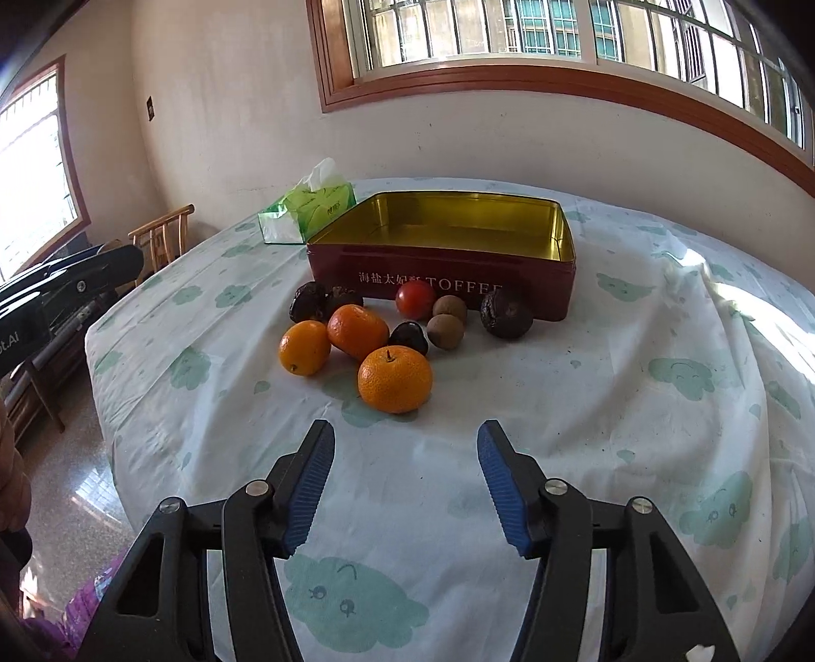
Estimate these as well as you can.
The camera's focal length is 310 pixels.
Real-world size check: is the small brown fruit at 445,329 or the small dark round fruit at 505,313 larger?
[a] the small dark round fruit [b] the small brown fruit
[a]
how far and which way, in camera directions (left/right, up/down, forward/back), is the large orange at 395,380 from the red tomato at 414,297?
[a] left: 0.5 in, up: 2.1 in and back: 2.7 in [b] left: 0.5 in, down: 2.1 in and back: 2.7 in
[b]
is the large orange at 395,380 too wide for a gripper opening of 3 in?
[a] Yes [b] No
[b]
